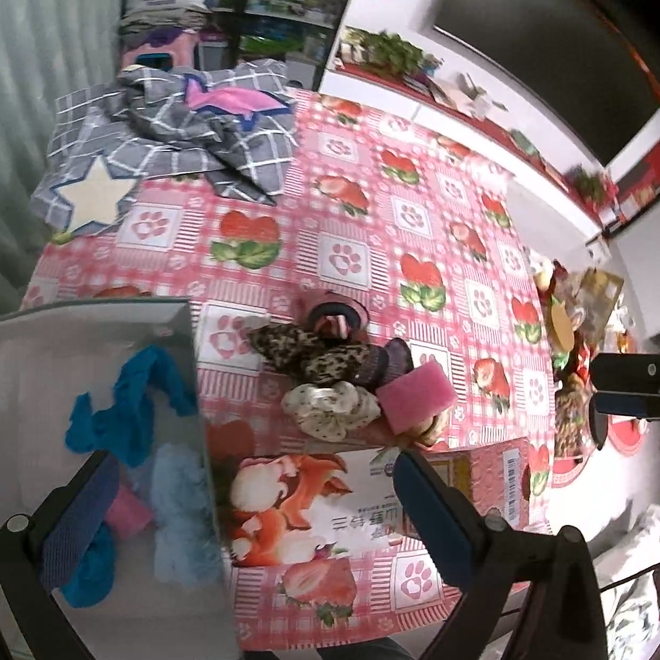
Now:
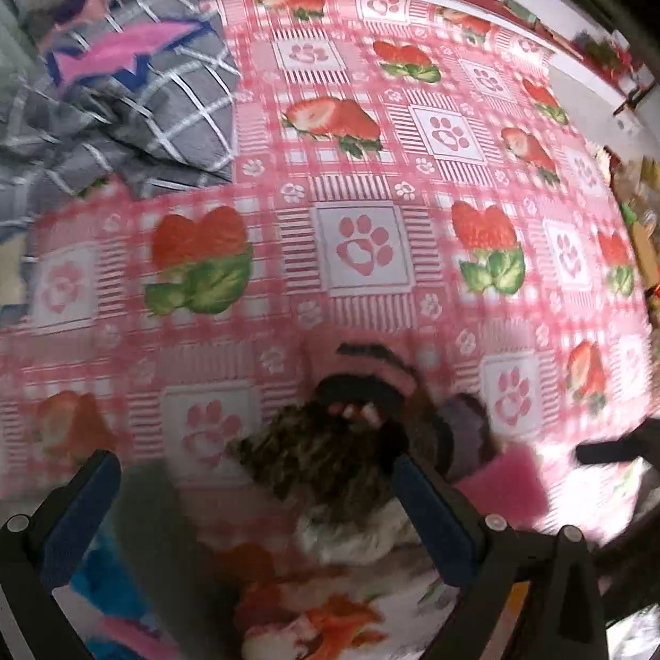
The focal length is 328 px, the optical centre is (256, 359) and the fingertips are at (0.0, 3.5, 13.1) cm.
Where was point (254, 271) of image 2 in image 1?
[280, 254]
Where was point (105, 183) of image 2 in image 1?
[195, 178]
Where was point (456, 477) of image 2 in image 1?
[391, 381]
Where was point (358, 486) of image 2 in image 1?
[334, 351]
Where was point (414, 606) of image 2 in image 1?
[368, 467]
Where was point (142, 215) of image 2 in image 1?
[218, 205]
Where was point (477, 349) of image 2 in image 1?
[406, 334]
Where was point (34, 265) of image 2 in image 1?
[132, 205]
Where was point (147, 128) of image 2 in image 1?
[242, 156]
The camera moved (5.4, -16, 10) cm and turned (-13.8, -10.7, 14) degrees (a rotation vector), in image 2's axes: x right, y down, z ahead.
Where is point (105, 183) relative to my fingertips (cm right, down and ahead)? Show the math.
Match in image 1: (195, 178)
Lens distortion: large, but it has little effect on this depth
Corrected for the turn = (195, 178) rotated by (13.8, 10.7, -14) degrees = (193, 83)
Disparity in y = 83 - 183 = -100 px
Pixels from centre = 83 - 359 = -276 px
Depth = (focal length * move down - pixels from centre * move ahead) / disparity = (328 * (-16) - (-276) * 10) / (-100) = (-5248 - (-2760)) / (-100) = -2488 / (-100) = 24.9 cm
Right of the camera: about -14.1 cm
Down from the camera: about -16.4 cm
From the fingertips = (right, down, depth) - fingertips = (-14.1, -16.4, 24.9) - (0.0, 3.5, 13.1) = (-14.1, -19.9, 11.8) cm
If I closed now, would that point be between the fingertips? no
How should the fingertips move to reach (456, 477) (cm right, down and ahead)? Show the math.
Match in image 1: (391, 381)
Lens distortion: too large to triangulate
Depth by eye: about 16.4 cm
Right of the camera: about 12.3 cm
Down from the camera: about 7.2 cm
From the fingertips = (right, down, depth) - fingertips = (12.3, 7.2, 16.4) - (0.0, 3.5, 13.1) = (12.3, 3.7, 3.3) cm
If I closed now, would that point be between the fingertips? no
